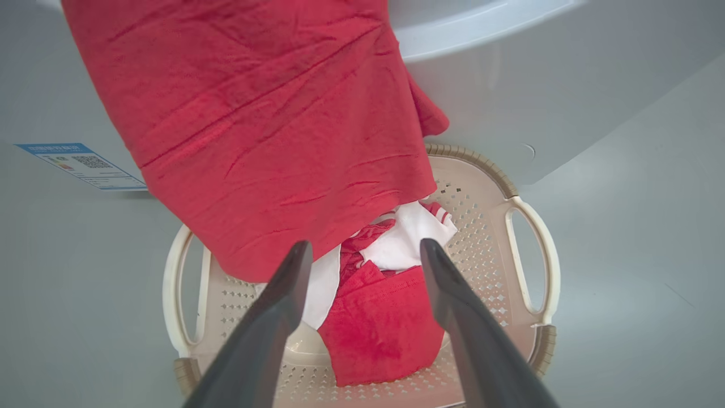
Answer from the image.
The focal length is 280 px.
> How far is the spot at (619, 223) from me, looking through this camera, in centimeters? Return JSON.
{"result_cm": 46.3}
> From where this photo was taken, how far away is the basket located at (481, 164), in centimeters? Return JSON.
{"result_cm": 20.7}
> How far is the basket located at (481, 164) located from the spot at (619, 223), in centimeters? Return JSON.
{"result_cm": 44.5}
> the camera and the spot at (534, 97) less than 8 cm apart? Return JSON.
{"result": false}
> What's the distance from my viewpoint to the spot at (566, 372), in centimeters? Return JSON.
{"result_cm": 36.8}
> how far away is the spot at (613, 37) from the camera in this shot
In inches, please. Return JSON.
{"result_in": 5.3}
